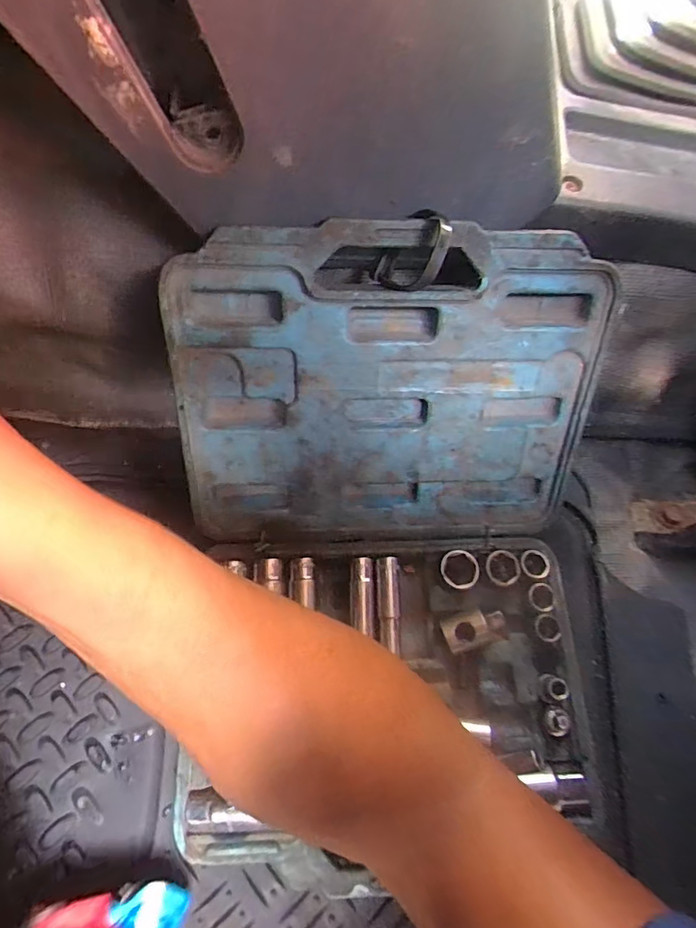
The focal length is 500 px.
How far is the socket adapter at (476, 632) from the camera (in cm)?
31.8
